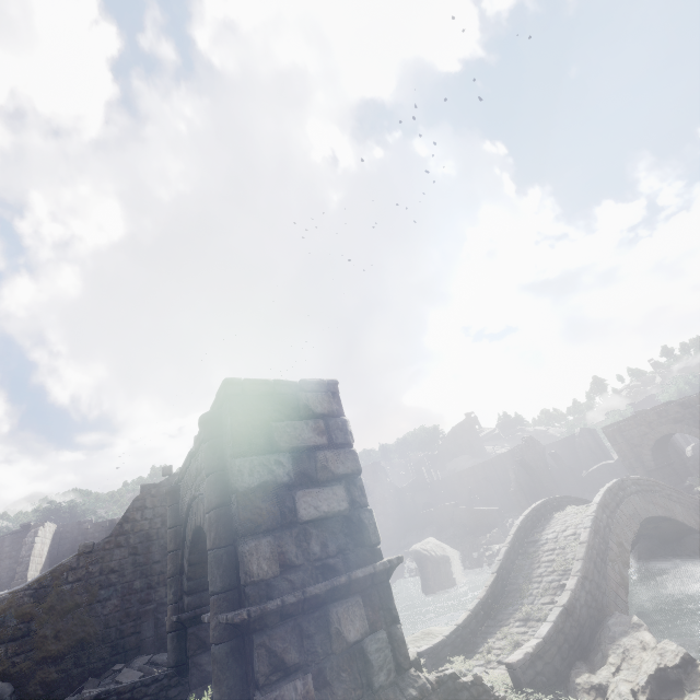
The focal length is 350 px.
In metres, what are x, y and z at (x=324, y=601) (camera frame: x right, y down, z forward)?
(-0.41, 4.01, 5.59)

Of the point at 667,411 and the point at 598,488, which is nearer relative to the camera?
the point at 667,411

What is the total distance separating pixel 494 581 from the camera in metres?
14.0

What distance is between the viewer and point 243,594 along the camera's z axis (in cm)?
539

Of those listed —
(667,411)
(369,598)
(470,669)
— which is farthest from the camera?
(667,411)

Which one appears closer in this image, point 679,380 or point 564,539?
point 564,539

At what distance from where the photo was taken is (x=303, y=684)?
4.92 metres

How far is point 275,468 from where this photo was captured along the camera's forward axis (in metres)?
6.29

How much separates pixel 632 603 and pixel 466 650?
411 inches

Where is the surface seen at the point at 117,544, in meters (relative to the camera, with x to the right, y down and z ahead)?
(-9.03, 7.54, 13.59)

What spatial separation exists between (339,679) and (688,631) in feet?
47.8

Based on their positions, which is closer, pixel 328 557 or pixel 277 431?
pixel 328 557

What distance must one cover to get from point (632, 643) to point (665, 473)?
23.0 meters

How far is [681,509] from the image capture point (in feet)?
53.8

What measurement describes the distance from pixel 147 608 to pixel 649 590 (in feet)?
72.0

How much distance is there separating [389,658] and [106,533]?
32.6 m

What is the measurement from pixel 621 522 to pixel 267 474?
1503cm

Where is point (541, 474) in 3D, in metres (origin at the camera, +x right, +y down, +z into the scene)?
(20.55, 13.29, 37.47)

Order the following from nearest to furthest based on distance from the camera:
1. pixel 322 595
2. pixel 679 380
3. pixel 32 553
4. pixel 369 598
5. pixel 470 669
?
1. pixel 322 595
2. pixel 369 598
3. pixel 470 669
4. pixel 32 553
5. pixel 679 380

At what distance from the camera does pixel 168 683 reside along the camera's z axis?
8320mm

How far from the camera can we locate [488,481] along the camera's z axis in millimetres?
47469

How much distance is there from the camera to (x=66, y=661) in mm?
11477

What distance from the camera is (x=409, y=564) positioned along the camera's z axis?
119 ft
